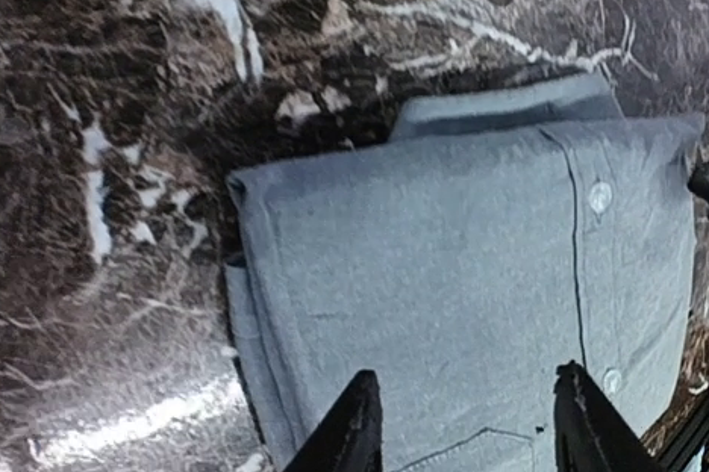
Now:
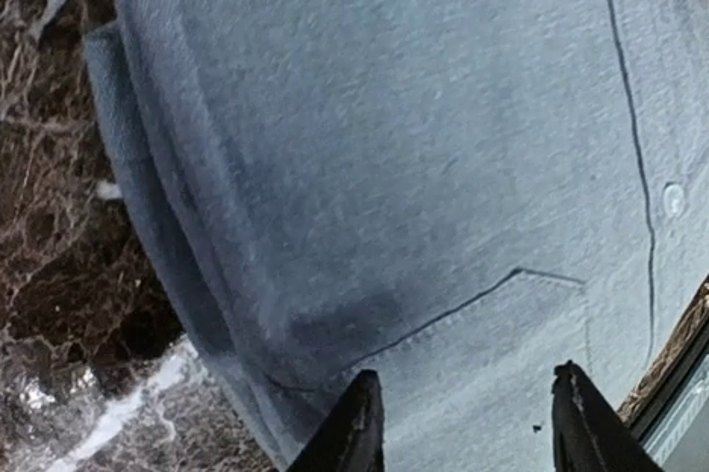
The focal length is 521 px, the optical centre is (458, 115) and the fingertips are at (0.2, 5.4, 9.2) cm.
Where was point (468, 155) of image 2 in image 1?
[456, 359]
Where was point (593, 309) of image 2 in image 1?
[538, 456]
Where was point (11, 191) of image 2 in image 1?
[164, 349]
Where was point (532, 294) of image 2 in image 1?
[494, 444]
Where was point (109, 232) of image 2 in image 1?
[227, 376]
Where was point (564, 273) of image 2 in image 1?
[518, 431]
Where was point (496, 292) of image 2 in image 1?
[469, 443]
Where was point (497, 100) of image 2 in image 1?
[477, 324]
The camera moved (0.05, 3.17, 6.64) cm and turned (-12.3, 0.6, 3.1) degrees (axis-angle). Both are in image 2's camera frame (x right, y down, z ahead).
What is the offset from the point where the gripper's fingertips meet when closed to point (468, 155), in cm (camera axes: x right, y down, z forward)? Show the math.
Match in image 1: (456, 359)
Lens distortion: too large to triangulate
Estimated depth: about 11.5 cm
Right of the camera = (x - centre x) * depth / focal length = (468 - 458) * 11.5 / 521 = 0.2 cm
Down from the camera = (y - centre y) * depth / focal length = (155 - 115) * 11.5 / 521 = 0.9 cm
From the fingertips = (right, down, depth) - fingertips = (0.2, 0.9, 11.5) - (0.2, 5.4, 9.2) = (0.0, -4.5, 2.3) cm
Between the fingers? no
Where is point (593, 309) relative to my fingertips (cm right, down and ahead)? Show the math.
Match in image 1: (538, 456)
Lens distortion: too large to triangulate
Estimated depth: about 13.9 cm
Right of the camera: about 3.9 cm
Down from the camera: about 5.6 cm
From the fingertips = (right, down, depth) - fingertips = (3.9, 5.6, 13.9) - (0.2, 5.4, 9.2) = (3.7, 0.2, 4.7) cm
Between the fingers? no
